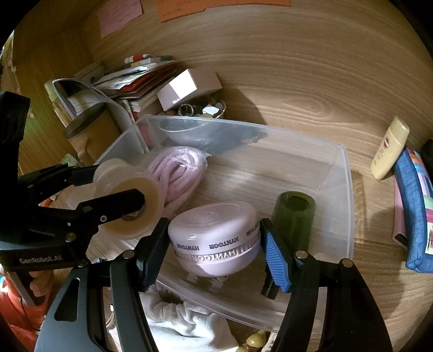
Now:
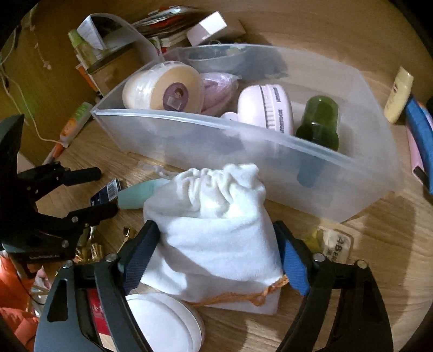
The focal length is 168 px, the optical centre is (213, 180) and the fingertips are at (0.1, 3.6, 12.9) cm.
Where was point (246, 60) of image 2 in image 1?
[221, 128]
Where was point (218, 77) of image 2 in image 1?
[187, 155]
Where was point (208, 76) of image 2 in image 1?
[176, 153]
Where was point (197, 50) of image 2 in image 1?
[166, 120]
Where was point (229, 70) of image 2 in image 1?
[200, 141]
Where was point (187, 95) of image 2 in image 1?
[145, 205]
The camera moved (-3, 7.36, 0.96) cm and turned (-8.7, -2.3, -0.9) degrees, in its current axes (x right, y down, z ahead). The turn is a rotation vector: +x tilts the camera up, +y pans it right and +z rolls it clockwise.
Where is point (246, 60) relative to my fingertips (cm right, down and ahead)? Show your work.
Same point in image 1: (221, 128)
Lens distortion: too large to triangulate
Estimated depth ≈ 17.1 cm
Right of the camera ≈ 4.2 cm
Down from the camera ≈ -15.3 cm
From the fingertips = (right, down, depth) - fingertips = (4.2, -15.3, 17.1) - (0.1, 3.6, 12.9) = (4.1, -18.9, 4.2) cm
Between the fingers? no
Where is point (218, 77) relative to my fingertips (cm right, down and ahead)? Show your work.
Same point in image 1: (187, 155)
Lens distortion: too large to triangulate
Estimated depth ≈ 19.4 cm
Right of the camera ≈ 0.7 cm
Down from the camera ≈ -13.8 cm
From the fingertips = (right, down, depth) - fingertips = (0.7, -13.8, 19.4) - (0.1, 3.6, 12.9) = (0.6, -17.4, 6.5) cm
Between the fingers? no
